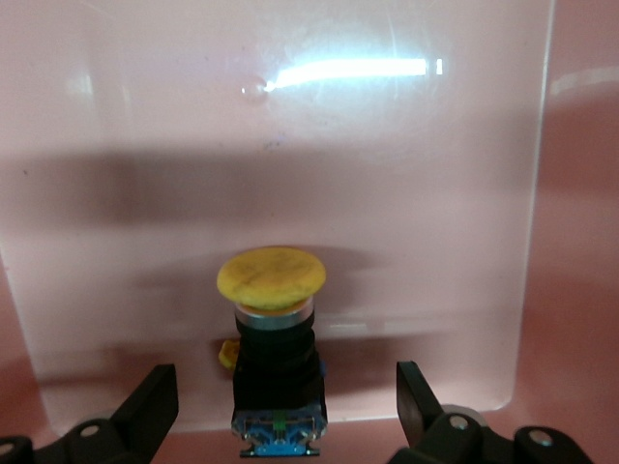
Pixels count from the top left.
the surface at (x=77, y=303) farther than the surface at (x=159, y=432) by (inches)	1
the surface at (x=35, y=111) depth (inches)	5
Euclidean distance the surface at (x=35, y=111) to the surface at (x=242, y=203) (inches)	3
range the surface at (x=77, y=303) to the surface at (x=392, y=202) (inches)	5
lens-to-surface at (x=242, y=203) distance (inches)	6
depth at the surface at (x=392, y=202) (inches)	6
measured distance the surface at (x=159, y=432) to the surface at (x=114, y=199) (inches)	3
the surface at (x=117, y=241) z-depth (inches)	6
